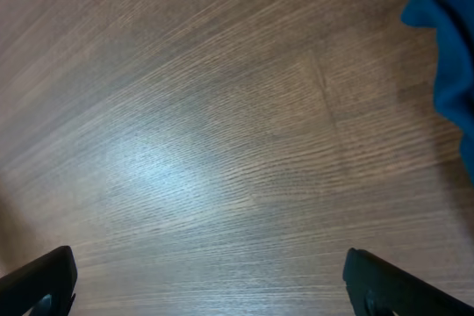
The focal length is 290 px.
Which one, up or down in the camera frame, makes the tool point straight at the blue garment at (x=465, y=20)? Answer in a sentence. Move up in the image.
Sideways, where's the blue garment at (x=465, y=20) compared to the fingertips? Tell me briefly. Maybe 11.7 centimetres right.
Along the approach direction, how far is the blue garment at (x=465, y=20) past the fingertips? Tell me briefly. 7.7 centimetres forward.
